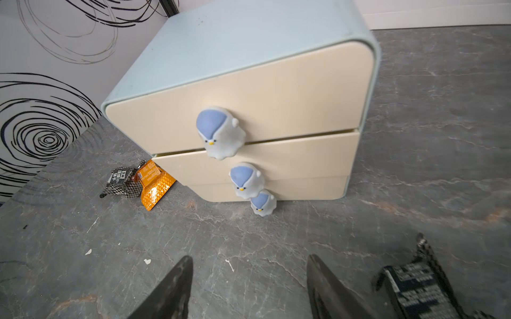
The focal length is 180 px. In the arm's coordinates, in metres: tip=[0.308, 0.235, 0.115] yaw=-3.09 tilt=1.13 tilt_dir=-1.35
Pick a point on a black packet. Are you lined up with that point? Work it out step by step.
Black packet: at (417, 285)
Spot straight below the gripper: (286, 279)
Error right in the picture ≈ 0.101 m
Error up in the picture ≈ -0.005 m
Picture right, in the arm's axes = (cos(yaw), sin(yaw)) = (cos(-3.09), sin(-3.09)) = (-0.999, -0.052)
Picture up, in the arm's axes = (-sin(yaw), cos(yaw)) = (0.052, -0.999)
Move = error right × picture right + error up × picture up = 0.101 × (-0.999, -0.052) + (-0.005) × (0.052, -0.999) = (-0.101, 0.000) m
Target = tip + move = (0.308, 0.235) + (-0.101, 0.000) = (0.207, 0.235) m
Distance to move = √((-0.101)² + 0.000²) = 0.101 m
Lined up (within 0.02 m)? 0.101 ≥ 0.02, so no
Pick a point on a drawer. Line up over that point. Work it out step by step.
Drawer: at (299, 95)
Spot straight below the gripper: (286, 279)
Error right in the picture ≈ 0.040 m
Error up in the picture ≈ 0.068 m
Picture right, in the arm's axes = (cos(yaw), sin(yaw)) = (cos(-3.09), sin(-3.09)) = (-0.999, -0.052)
Picture up, in the arm's axes = (-sin(yaw), cos(yaw)) = (0.052, -0.999)
Move = error right × picture right + error up × picture up = 0.040 × (-0.999, -0.052) + 0.068 × (0.052, -0.999) = (-0.036, -0.070) m
Target = tip + move = (0.308, 0.235) + (-0.036, -0.070) = (0.272, 0.165) m
Distance to move = √((-0.036)² + (-0.070)²) = 0.079 m
Already lined up (within 0.02 m)? 0.079 ≥ 0.02, so no
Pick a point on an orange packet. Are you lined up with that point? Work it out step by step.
Orange packet: at (155, 178)
Spot straight below the gripper: (286, 279)
Error right in the picture ≈ -0.193 m
Error up in the picture ≈ 0.129 m
Picture right, in the arm's axes = (cos(yaw), sin(yaw)) = (cos(-3.09), sin(-3.09)) = (-0.999, -0.052)
Picture up, in the arm's axes = (-sin(yaw), cos(yaw)) = (0.052, -0.999)
Move = error right × picture right + error up × picture up = -0.193 × (-0.999, -0.052) + 0.129 × (0.052, -0.999) = (0.200, -0.119) m
Target = tip + move = (0.308, 0.235) + (0.200, -0.119) = (0.508, 0.116) m
Distance to move = √(0.200² + (-0.119)²) = 0.233 m
Lined up (within 0.02 m)? 0.233 ≥ 0.02, so no
